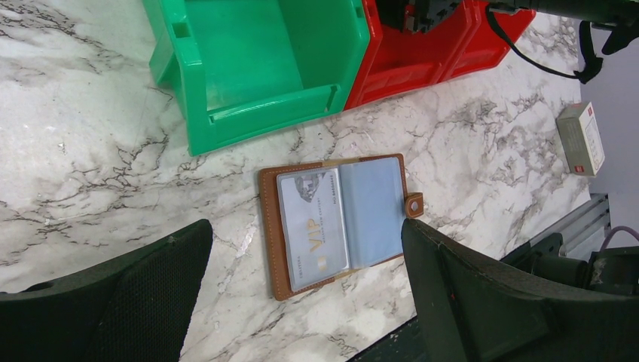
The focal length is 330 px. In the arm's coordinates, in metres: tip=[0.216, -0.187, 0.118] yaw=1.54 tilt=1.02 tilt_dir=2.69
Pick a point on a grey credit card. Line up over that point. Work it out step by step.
Grey credit card: at (309, 188)
Spot straight below the gripper: (229, 212)
Offset right in the picture ≈ 0.063 m
Offset up in the picture ≈ 0.018 m
Picture right, in the arm's axes = (cos(yaw), sin(yaw)) = (cos(1.54), sin(1.54)) = (0.031, 1.000)
Picture up, in the arm's axes = (-sin(yaw), cos(yaw)) = (-1.000, 0.031)
Move = offset right × picture right + offset up × picture up = 0.063 × (0.031, 1.000) + 0.018 × (-1.000, 0.031) = (-0.016, 0.064) m
New position = tip + move = (0.216, -0.187) + (-0.016, 0.064) = (0.200, -0.123) m
Distance to move = √((-0.016)² + 0.064²) = 0.066 m
Lined up before moving (within 0.02 m)? 0.066 ≥ 0.02, so no
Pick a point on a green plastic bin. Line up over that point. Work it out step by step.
Green plastic bin: at (256, 59)
Spot straight below the gripper: (229, 212)
Offset right in the picture ≈ 0.018 m
Offset up in the picture ≈ 0.116 m
Picture right, in the arm's axes = (cos(yaw), sin(yaw)) = (cos(1.54), sin(1.54)) = (0.031, 1.000)
Picture up, in the arm's axes = (-sin(yaw), cos(yaw)) = (-1.000, 0.031)
Move = offset right × picture right + offset up × picture up = 0.018 × (0.031, 1.000) + 0.116 × (-1.000, 0.031) = (-0.115, 0.022) m
New position = tip + move = (0.216, -0.187) + (-0.115, 0.022) = (0.101, -0.165) m
Distance to move = √((-0.115)² + 0.022²) = 0.117 m
Lined up before moving (within 0.02 m)? 0.117 ≥ 0.02, so no
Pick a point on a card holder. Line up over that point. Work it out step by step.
Card holder: at (378, 200)
Spot straight below the gripper: (229, 212)
Offset right in the picture ≈ 0.134 m
Offset up in the picture ≈ 0.007 m
Picture right, in the arm's axes = (cos(yaw), sin(yaw)) = (cos(1.54), sin(1.54)) = (0.031, 1.000)
Picture up, in the arm's axes = (-sin(yaw), cos(yaw)) = (-1.000, 0.031)
Move = offset right × picture right + offset up × picture up = 0.134 × (0.031, 1.000) + 0.007 × (-1.000, 0.031) = (-0.003, 0.134) m
New position = tip + move = (0.216, -0.187) + (-0.003, 0.134) = (0.213, -0.053) m
Distance to move = √((-0.003)² + 0.134²) = 0.134 m
Lined up before moving (within 0.02 m)? 0.134 ≥ 0.02, so no
